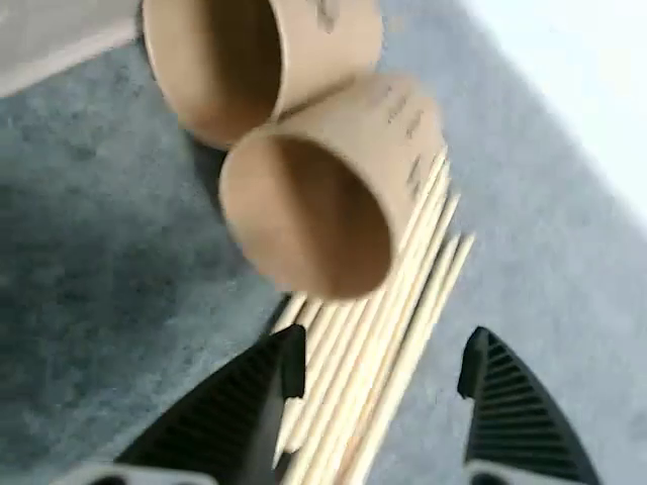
range to the spot at pixel column 422, row 77 ... 12.8 inches
sensor-to-chopsticks @ column 369, row 349 distance ... 8.4 inches
the chopsticks @ column 369, row 349–the spot at pixel column 127, row 200 distance ... 4.8 inches
farthest of the spot at pixel column 472, row 276 and the spot at pixel column 487, row 112 ... the spot at pixel column 487, row 112
measured depth of the spot at pixel column 321, row 233 ... 8.1 inches
d(the spot at pixel column 472, row 276, the spot at pixel column 321, row 233) ... 4.9 inches
the spot at pixel column 9, row 462 distance from lens ... 5.0 inches
the spot at pixel column 127, row 200 distance from lens ... 6.7 inches
